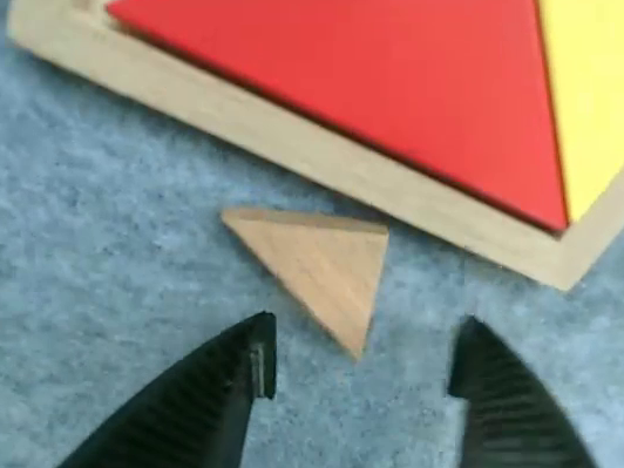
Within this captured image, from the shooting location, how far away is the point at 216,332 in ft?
0.42

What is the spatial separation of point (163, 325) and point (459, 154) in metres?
0.08

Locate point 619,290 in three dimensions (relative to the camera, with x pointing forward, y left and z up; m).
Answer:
(0.123, -0.071, -0.013)

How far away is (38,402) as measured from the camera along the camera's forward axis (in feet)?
0.46

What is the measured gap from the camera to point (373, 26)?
0.09 m

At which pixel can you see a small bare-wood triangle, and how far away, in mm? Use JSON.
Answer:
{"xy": [319, 257], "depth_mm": 109}

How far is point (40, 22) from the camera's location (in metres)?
0.09

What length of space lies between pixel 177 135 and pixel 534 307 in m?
0.09

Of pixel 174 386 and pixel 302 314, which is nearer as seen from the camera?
pixel 174 386

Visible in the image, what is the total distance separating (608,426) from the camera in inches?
5.62

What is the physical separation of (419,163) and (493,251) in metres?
0.03

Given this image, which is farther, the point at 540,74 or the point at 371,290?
the point at 371,290

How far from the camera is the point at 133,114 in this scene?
105mm

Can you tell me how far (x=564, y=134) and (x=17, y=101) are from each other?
0.10m

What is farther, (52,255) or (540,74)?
(52,255)

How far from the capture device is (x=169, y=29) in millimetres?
90

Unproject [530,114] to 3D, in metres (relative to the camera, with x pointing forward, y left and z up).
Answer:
(0.095, -0.039, 0.021)

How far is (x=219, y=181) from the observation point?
0.11 m

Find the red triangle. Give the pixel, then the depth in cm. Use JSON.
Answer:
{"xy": [366, 53], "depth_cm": 9.1}
